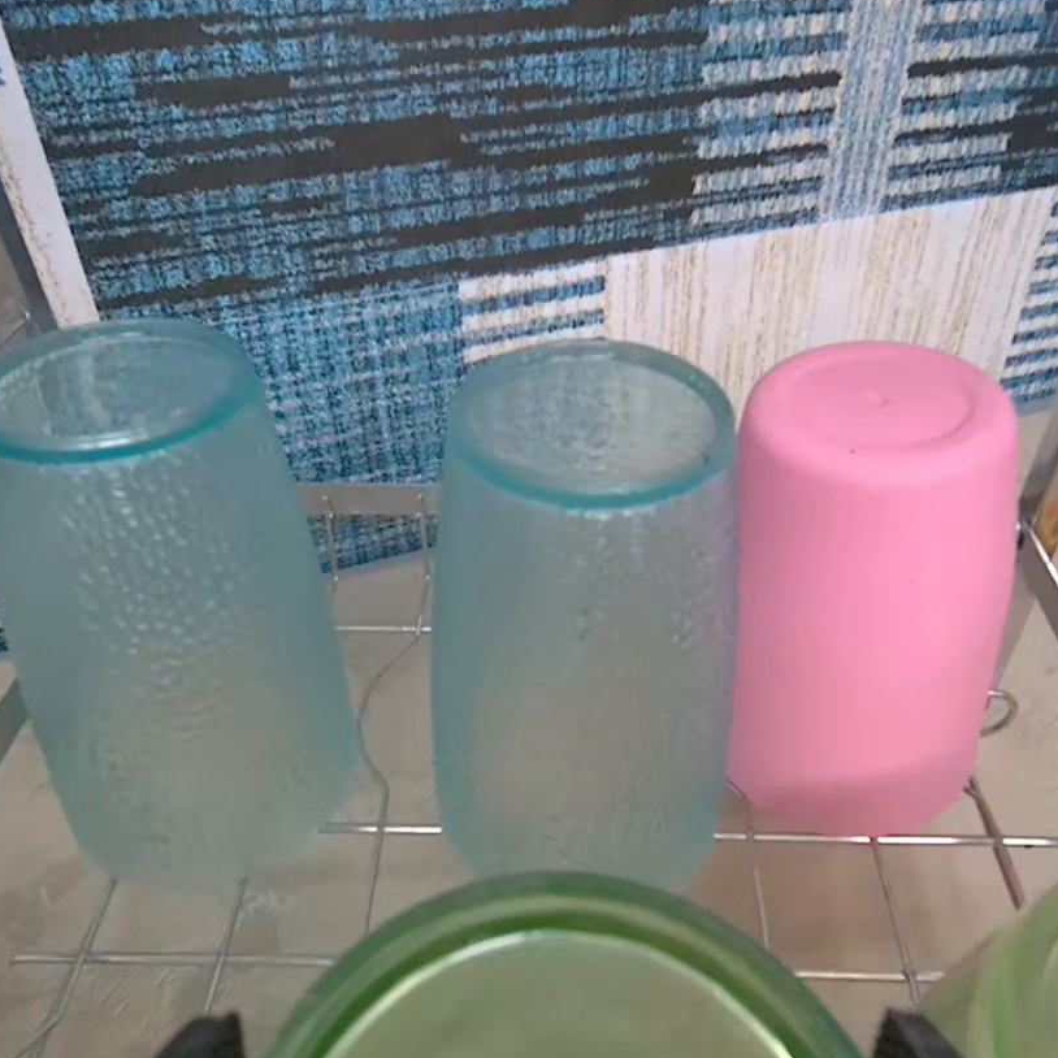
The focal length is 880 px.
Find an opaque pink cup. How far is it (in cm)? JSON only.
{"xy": [874, 428], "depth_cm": 19.0}
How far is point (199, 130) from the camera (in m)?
0.314
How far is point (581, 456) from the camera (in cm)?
16.3
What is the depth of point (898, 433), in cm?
18.8
